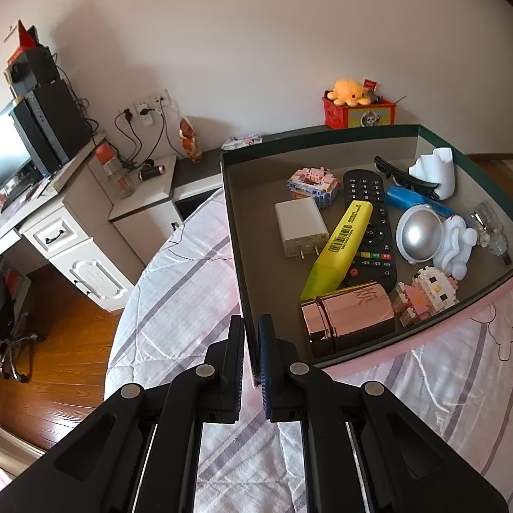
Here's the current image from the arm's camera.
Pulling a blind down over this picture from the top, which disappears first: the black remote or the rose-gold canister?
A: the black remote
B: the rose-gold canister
A
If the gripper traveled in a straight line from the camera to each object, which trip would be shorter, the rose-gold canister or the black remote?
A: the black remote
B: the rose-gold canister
B
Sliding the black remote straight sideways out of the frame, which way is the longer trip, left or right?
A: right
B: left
B
